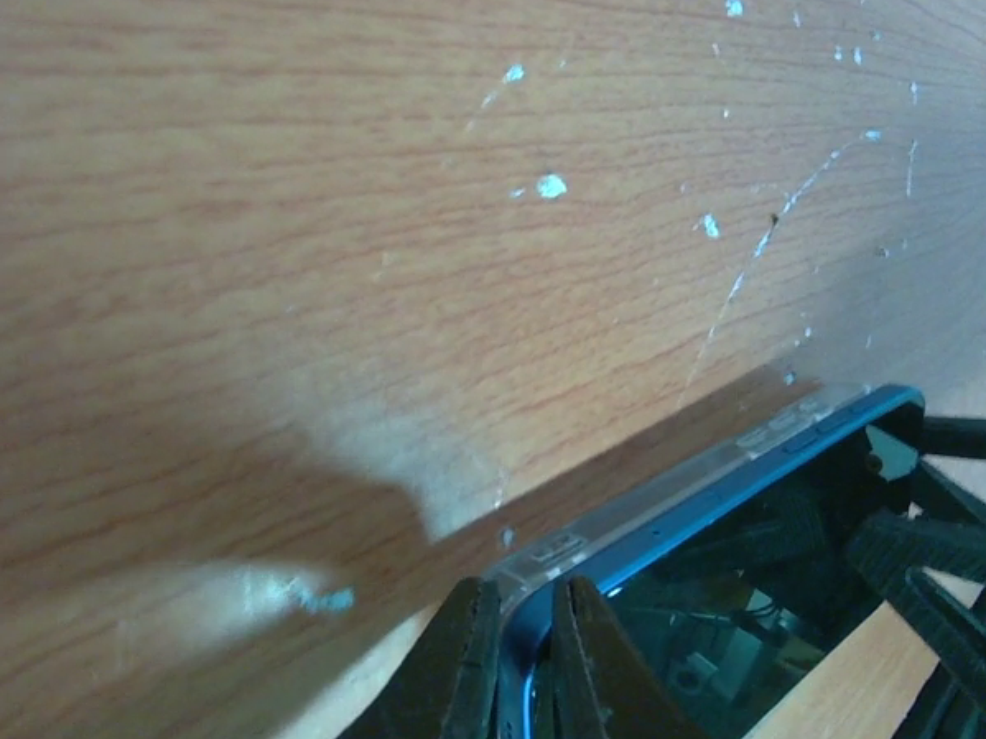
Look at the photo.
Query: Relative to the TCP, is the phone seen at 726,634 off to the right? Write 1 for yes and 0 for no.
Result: 1
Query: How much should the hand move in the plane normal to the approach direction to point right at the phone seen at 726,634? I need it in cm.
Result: right: 4.8 centimetres; down: 4.4 centimetres
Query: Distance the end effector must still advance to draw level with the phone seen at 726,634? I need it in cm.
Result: 4.0 centimetres
